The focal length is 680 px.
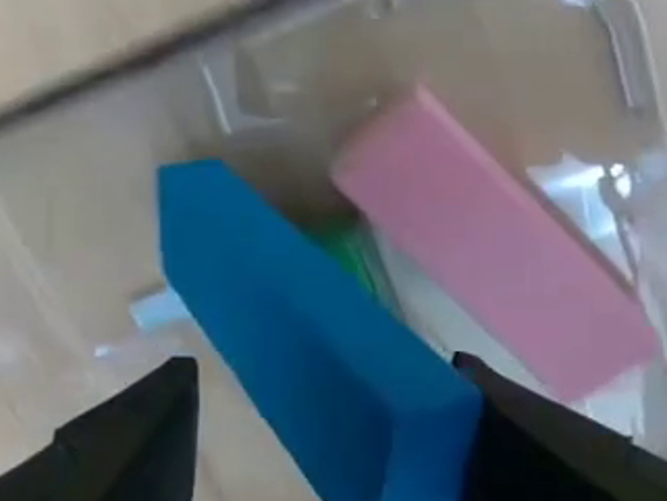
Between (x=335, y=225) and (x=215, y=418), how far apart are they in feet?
0.247

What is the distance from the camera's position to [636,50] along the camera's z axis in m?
0.141

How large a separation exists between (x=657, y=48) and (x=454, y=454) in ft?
0.317

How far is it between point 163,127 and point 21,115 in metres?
0.038

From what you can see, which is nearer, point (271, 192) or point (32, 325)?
point (271, 192)

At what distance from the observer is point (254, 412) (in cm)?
19.5

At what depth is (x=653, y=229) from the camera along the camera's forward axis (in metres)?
0.157

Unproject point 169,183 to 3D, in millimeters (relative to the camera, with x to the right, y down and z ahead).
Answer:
(-36, -15, 145)

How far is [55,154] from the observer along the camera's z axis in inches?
6.55

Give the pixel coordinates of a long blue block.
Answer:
[314,387]

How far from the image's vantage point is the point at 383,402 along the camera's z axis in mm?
85

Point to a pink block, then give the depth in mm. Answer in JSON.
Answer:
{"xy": [487, 250], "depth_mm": 141}

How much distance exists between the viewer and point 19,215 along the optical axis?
0.576ft

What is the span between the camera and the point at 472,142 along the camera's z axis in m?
0.134

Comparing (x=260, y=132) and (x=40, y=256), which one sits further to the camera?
(x=40, y=256)

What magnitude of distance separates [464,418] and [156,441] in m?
0.039

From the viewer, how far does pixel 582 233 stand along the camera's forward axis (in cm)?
15.5

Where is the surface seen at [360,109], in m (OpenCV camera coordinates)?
(0.005, -0.031, 0.151)

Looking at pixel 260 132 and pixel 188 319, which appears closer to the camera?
pixel 260 132
